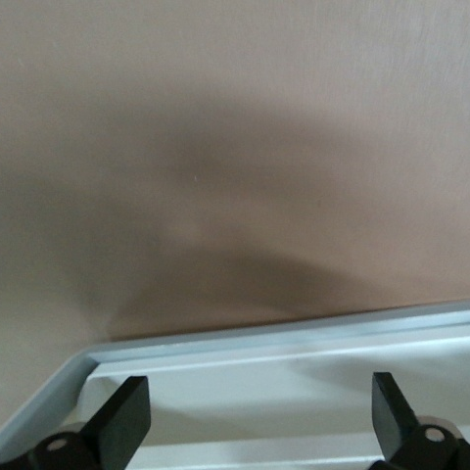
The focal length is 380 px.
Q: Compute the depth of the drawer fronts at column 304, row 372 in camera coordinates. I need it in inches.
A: approximately 8.3 inches
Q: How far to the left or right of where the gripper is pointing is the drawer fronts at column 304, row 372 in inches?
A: 0.8 inches right
